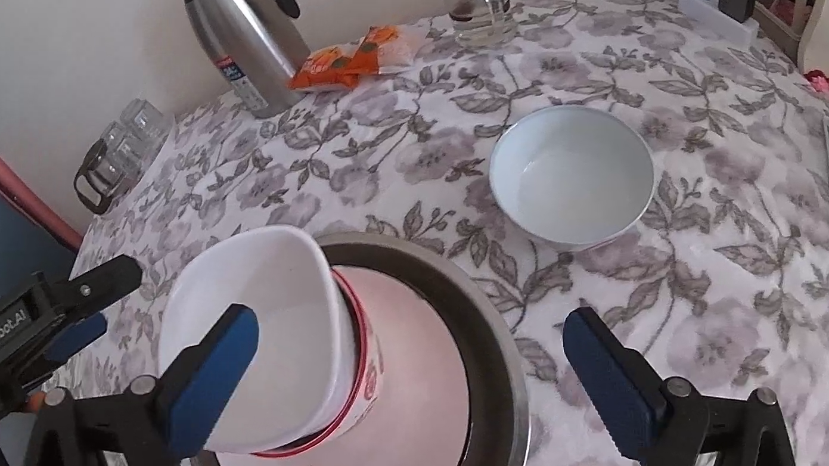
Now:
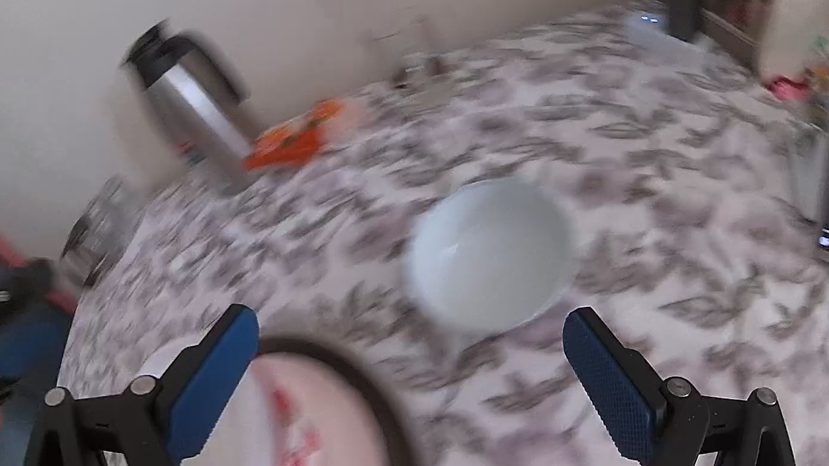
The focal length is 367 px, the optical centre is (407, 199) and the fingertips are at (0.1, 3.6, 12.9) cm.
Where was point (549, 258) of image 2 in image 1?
[625, 185]
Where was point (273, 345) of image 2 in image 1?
[330, 257]
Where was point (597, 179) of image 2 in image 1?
[659, 125]
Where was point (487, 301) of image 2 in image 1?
[565, 219]
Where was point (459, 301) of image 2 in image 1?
[536, 215]
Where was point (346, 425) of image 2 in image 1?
[419, 341]
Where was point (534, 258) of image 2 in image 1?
[610, 184]
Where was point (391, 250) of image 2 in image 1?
[453, 172]
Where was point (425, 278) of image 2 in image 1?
[501, 190]
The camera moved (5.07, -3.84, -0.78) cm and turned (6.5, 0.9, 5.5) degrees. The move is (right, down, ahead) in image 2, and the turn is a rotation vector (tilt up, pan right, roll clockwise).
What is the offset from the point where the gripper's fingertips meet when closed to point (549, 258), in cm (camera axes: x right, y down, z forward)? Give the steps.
In image 1: (625, 185)
Lens distortion: too large to triangulate
Depth by eye ≈ 23.5 cm
Right of the camera ≈ 9.7 cm
Down from the camera ≈ 4.0 cm
Offset = (right, down, depth) - fingertips = (9.7, 4.0, 23.5) - (0.1, 3.6, 12.9) = (9.6, 0.4, 10.6) cm
Between the fingers? no
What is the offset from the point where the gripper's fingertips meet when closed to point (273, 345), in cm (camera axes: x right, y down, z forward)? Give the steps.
In image 1: (330, 257)
Lens distortion: too large to triangulate
Depth by eye ≈ 24.1 cm
Right of the camera ≈ -9.8 cm
Down from the camera ≈ 10.7 cm
Offset = (right, down, depth) - fingertips = (-9.8, 10.7, 24.1) - (0.1, 3.6, 12.9) = (-9.9, 7.1, 11.2) cm
Between the fingers? no
